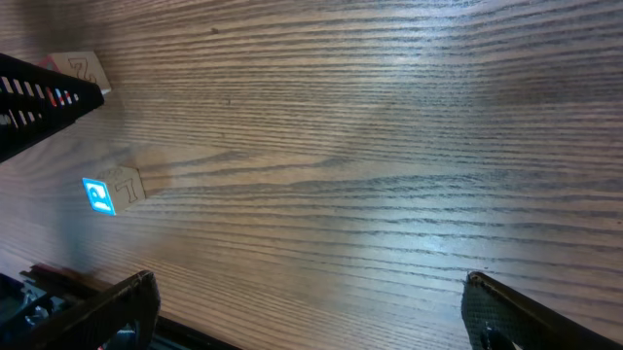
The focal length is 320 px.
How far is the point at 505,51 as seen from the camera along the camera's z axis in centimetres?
12.8

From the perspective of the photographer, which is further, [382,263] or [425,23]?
[382,263]

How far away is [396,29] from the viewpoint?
0.14 m

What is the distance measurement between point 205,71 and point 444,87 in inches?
5.51

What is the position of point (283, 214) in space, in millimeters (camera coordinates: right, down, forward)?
(-17, 28, 214)

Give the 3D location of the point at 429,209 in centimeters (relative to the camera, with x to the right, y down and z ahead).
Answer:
(6.5, 1.9, 16.9)

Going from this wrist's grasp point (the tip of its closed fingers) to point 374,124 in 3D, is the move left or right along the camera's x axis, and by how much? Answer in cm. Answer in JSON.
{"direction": "right", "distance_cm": 3.4}

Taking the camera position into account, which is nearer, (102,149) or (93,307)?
(93,307)

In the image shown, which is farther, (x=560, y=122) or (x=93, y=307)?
(x=560, y=122)

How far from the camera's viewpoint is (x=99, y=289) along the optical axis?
0.40 metres

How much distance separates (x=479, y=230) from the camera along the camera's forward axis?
16.1 cm

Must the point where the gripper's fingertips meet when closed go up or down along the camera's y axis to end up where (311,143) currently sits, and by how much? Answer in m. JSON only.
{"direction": "up", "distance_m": 0.053}

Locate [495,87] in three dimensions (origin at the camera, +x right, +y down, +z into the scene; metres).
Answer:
(0.080, -0.037, 0.134)

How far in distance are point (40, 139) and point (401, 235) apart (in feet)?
0.73

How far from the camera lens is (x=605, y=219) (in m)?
0.14

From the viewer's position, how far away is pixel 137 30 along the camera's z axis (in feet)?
0.69

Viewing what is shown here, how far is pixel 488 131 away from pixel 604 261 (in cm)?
7.9

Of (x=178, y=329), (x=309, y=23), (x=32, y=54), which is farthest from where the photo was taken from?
(x=178, y=329)

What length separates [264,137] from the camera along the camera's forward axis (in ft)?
0.65

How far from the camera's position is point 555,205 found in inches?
5.59

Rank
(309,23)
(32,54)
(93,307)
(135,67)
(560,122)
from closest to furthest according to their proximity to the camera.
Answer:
(93,307)
(560,122)
(309,23)
(135,67)
(32,54)

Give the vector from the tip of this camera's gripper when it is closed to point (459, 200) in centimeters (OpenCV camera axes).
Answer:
(7.7, -2.1, 6.5)

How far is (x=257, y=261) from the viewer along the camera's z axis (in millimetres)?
245

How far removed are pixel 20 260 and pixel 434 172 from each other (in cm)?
62.6

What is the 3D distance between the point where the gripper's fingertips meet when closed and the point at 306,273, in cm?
13.8

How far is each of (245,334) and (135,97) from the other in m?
0.23

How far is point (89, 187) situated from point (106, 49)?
4.19 inches
